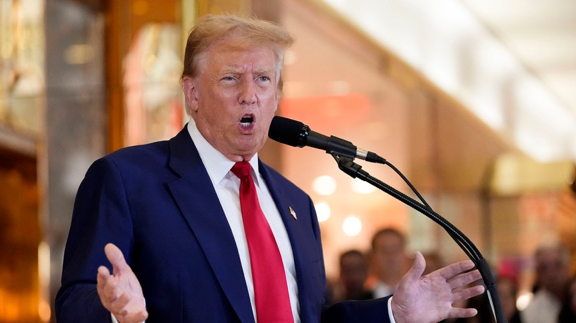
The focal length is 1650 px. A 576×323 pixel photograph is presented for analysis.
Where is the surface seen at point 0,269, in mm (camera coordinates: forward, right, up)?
(12203, -2128, -802)

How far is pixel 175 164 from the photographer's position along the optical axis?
3963 mm

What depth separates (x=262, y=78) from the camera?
163 inches

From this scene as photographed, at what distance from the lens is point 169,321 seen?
11.8ft

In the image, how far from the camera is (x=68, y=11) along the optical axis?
11359mm

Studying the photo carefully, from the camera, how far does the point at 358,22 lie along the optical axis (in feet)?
39.5

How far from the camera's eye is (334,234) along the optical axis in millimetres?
11883

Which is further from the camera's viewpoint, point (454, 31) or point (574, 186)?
point (454, 31)

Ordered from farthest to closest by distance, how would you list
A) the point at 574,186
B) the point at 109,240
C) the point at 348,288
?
the point at 348,288 → the point at 574,186 → the point at 109,240

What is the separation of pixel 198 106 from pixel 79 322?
105 cm

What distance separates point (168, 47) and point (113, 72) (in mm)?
660

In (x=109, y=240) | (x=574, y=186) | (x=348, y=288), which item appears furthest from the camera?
(x=348, y=288)

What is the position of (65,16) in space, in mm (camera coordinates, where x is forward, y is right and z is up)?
(11352, -1534, 1002)

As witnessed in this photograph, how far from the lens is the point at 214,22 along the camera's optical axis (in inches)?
162

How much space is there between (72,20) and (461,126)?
9.81 ft

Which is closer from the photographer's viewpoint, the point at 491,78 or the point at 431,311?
the point at 431,311

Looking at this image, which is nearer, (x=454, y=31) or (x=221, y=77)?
(x=221, y=77)

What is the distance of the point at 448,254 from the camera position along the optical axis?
11734mm

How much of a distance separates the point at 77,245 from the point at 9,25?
25.8 ft

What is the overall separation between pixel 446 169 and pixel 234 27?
8122 mm

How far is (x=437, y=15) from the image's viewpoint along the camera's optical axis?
1225 centimetres

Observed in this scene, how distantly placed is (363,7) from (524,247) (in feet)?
6.90

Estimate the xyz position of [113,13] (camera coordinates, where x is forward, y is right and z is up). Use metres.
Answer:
(11.48, -1.22, 1.03)
